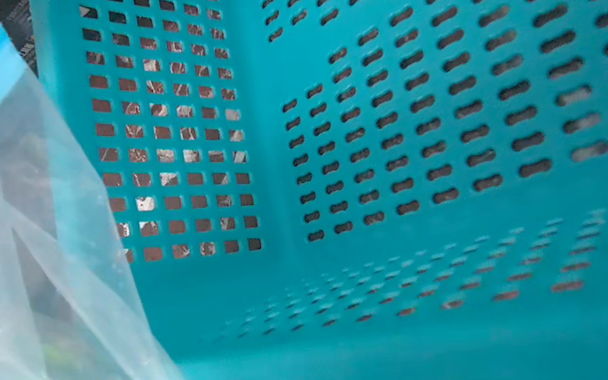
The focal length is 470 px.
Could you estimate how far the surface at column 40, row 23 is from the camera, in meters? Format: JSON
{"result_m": 0.198}

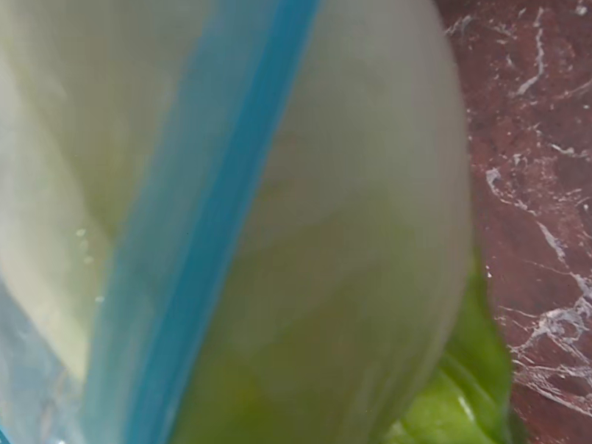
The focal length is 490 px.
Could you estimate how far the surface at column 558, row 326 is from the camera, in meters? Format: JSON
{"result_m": 0.301}

